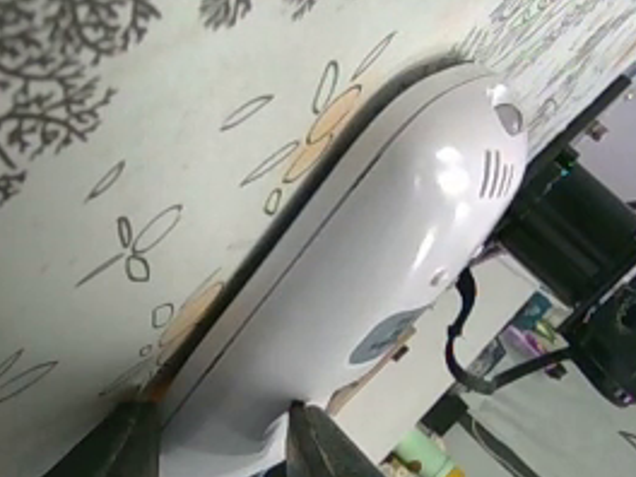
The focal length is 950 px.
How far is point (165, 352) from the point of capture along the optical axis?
138 mm

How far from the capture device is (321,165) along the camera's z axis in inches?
5.09

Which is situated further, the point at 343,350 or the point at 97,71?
the point at 343,350

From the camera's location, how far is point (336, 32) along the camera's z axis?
0.307 feet

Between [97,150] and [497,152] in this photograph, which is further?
[497,152]

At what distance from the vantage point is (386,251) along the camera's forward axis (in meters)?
0.129

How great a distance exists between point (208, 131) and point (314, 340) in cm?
5.7

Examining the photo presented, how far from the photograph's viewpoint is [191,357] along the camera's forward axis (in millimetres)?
140

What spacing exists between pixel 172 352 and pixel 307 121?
5.0cm

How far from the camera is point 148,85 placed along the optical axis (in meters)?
0.068

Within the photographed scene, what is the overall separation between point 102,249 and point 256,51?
0.88 inches

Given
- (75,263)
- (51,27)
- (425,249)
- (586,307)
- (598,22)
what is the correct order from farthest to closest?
(586,307)
(598,22)
(425,249)
(75,263)
(51,27)

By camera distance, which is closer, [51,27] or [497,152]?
[51,27]

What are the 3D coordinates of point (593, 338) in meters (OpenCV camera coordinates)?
(0.144, 0.053, 0.509)

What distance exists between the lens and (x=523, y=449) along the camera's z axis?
349.2cm

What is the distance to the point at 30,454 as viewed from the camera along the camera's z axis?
11.8cm

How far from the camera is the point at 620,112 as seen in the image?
0.803 metres

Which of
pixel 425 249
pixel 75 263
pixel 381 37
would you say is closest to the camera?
pixel 75 263

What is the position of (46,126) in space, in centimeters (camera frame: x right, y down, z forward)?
(-1.7, -0.7, 6.0)

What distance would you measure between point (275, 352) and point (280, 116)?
0.048 meters

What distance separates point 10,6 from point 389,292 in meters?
0.091

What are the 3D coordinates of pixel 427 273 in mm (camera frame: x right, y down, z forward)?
(15, 5, 136)
